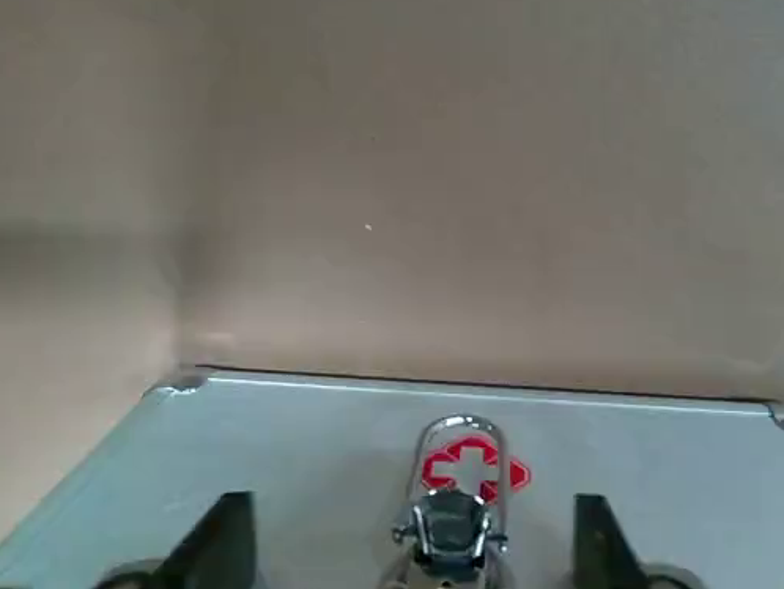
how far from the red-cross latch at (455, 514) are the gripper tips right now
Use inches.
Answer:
About 0.8 in.
